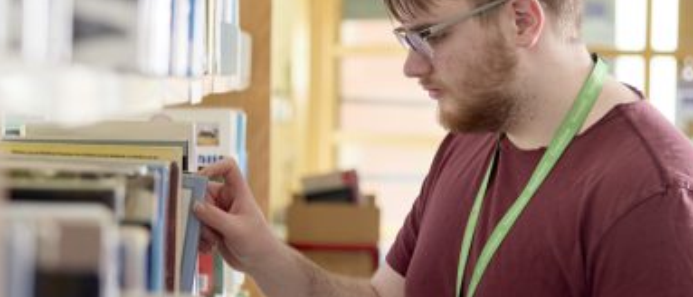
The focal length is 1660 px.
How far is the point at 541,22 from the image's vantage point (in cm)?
225

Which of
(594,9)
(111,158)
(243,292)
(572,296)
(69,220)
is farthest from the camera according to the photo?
(594,9)

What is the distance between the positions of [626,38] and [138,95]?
8992 millimetres

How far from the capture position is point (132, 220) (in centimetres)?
133

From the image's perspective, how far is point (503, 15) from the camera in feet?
7.34

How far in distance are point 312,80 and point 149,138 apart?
7998mm

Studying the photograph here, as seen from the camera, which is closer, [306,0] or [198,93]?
[198,93]

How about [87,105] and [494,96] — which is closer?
[87,105]

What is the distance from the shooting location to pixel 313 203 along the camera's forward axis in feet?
20.0

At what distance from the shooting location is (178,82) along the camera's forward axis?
5.10ft

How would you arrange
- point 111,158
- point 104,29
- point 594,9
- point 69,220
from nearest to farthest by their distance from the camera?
point 69,220
point 104,29
point 111,158
point 594,9

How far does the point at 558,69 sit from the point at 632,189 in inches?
10.8

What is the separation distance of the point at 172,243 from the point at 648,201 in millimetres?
636

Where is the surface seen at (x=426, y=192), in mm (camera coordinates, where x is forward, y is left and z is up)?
(2594, -124, -69)

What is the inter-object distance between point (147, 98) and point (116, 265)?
0.24 metres

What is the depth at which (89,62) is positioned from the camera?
1.09 metres

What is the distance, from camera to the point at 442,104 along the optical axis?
2.28 metres

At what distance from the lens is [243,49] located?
3.18 meters

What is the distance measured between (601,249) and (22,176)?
101cm

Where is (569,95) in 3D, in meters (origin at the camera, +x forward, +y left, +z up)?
(2.25, -0.30, 0.07)

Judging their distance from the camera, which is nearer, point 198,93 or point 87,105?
point 87,105

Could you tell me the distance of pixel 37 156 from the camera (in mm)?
1644

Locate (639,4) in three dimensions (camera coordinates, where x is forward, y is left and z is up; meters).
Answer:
(9.99, -1.75, 0.86)
